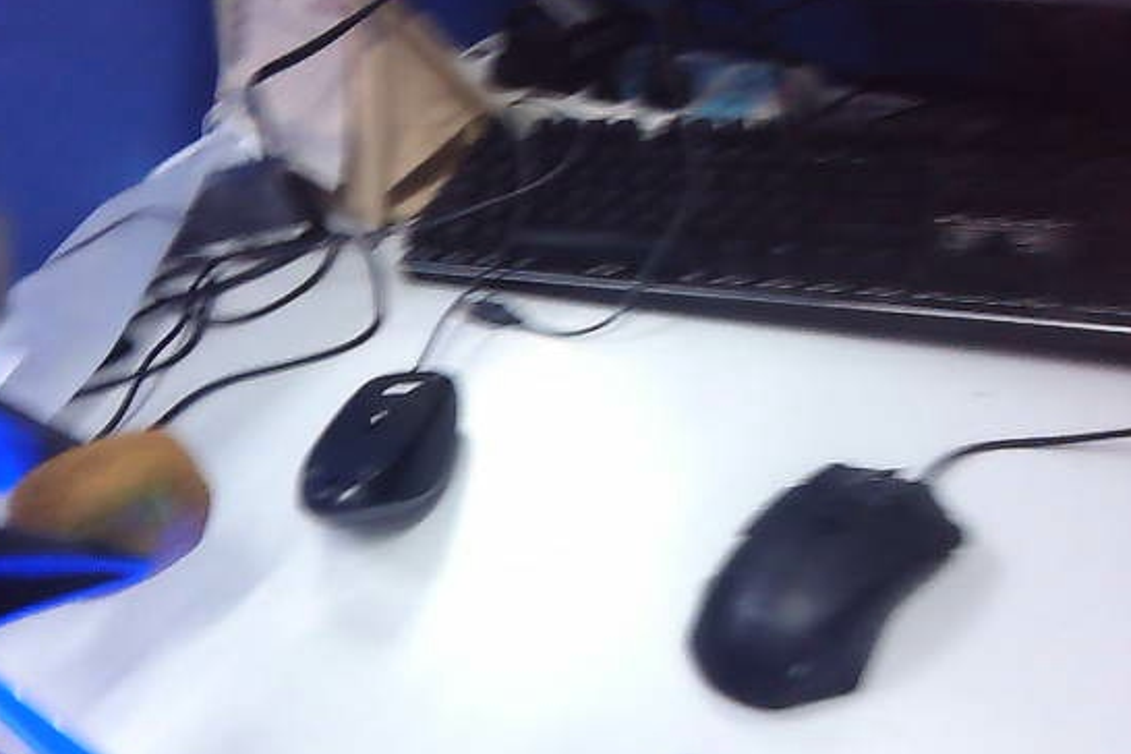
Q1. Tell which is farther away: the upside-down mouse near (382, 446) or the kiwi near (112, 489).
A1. the upside-down mouse

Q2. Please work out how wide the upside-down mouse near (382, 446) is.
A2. 6.3 centimeters

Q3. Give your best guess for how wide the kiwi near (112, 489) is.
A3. 4.3 centimeters

